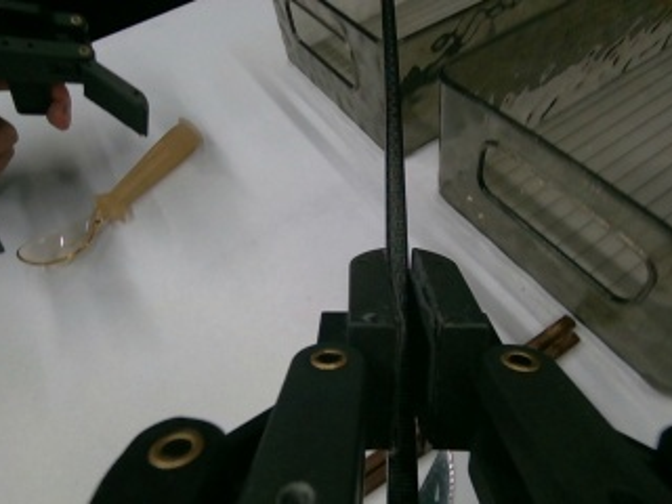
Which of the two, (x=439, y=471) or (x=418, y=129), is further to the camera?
(x=418, y=129)

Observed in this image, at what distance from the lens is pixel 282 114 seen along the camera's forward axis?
322 mm

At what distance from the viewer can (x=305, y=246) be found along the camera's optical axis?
25.1 centimetres

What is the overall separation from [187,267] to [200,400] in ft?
0.255

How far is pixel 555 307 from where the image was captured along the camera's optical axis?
0.206 meters

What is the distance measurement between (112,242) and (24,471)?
0.125m

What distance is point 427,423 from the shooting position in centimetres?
7.6

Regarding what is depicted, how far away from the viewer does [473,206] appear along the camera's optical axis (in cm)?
22.8

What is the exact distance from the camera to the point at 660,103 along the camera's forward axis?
0.268m

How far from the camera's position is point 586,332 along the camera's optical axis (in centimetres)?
19.8

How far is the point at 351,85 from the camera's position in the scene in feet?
0.902

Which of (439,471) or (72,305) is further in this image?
(72,305)

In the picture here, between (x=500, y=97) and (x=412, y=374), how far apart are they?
0.199 m

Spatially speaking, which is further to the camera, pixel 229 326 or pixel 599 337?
pixel 229 326

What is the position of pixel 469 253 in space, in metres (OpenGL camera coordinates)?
(0.068, -0.001, -0.231)

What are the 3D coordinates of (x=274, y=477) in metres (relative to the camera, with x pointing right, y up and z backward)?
(-0.006, -0.023, -0.047)

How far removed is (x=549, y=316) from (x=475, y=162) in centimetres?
7.8
